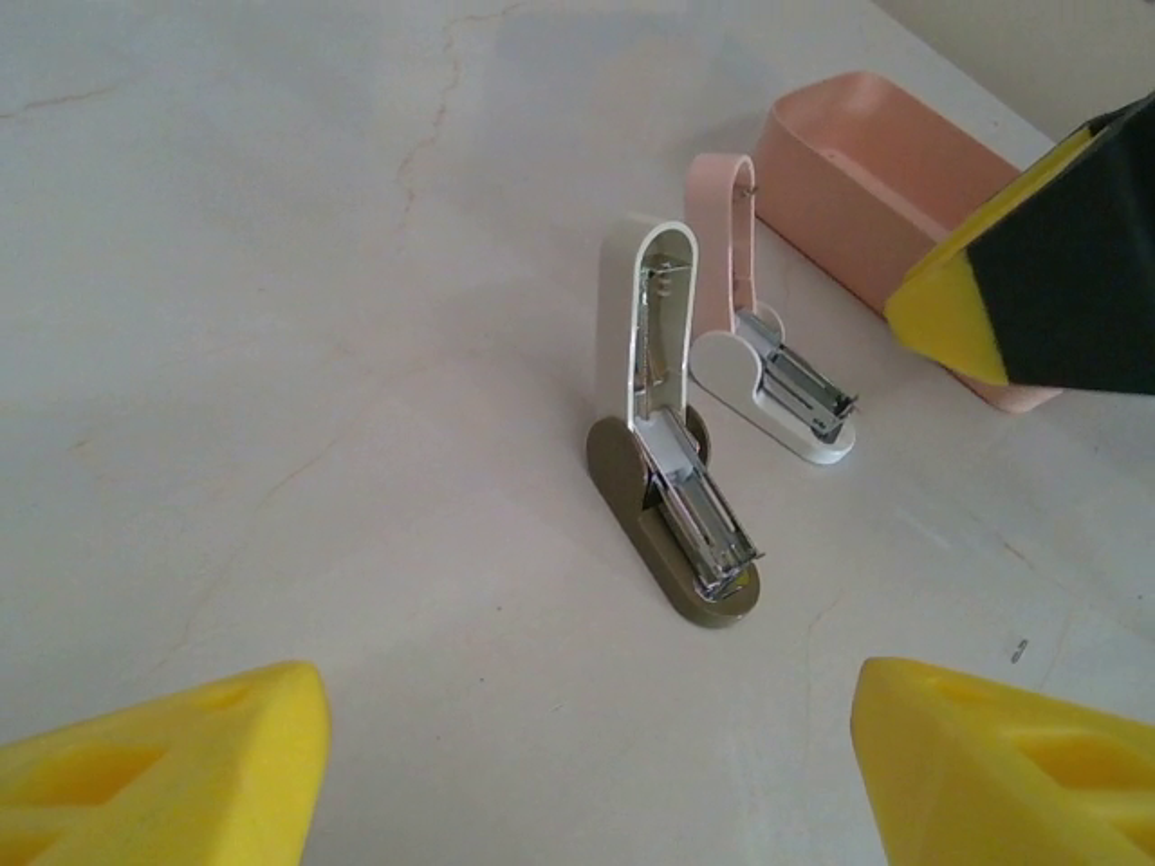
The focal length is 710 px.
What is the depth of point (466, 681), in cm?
16.6
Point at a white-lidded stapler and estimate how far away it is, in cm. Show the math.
Location: (646, 442)
Edges: (615, 226), (697, 623)
Span in the image = √((697 - 615)² + (623 - 226)²) = 405 px
Actual span ≈ 10.8 cm
Distance = focal length · actual span / span in the image = 710 · 10.8 / 405 = 18.9 cm
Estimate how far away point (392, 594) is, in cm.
17.2
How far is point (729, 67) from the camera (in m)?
0.435
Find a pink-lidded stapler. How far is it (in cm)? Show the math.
Location: (744, 361)
Edges: (686, 187), (806, 459)
Span in the image = √((806 - 686)² + (459 - 187)²) = 297 px
Actual span ≈ 10.1 cm
Distance = focal length · actual span / span in the image = 710 · 10.1 / 297 = 24.1 cm
